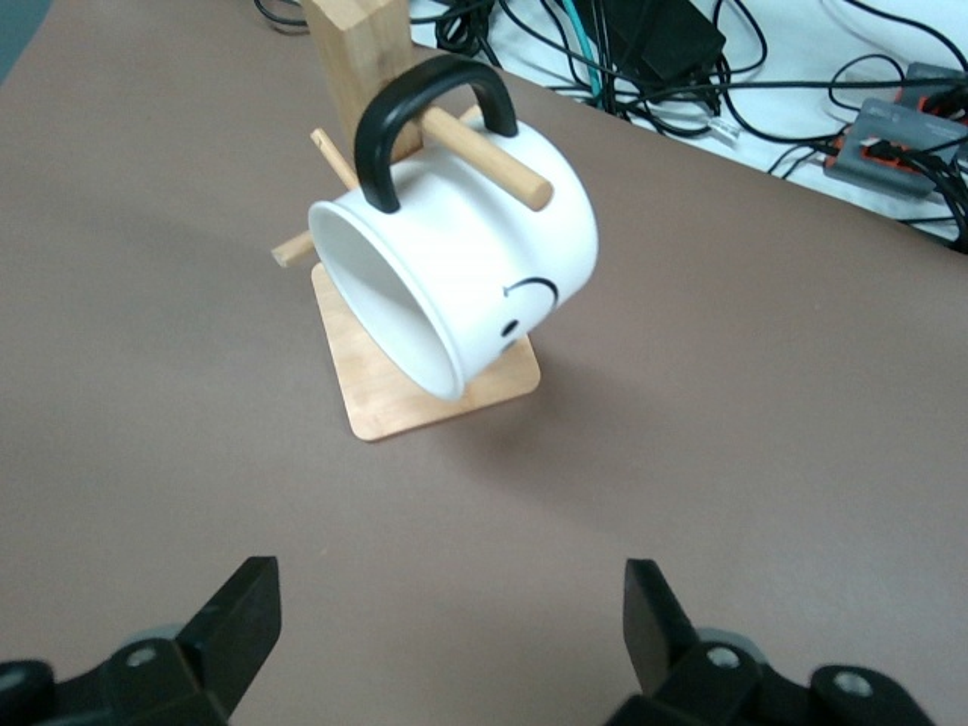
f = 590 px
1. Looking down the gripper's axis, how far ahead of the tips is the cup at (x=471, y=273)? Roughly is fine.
0.05 m
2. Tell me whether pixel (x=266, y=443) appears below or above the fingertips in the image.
above
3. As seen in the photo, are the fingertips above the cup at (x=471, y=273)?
no
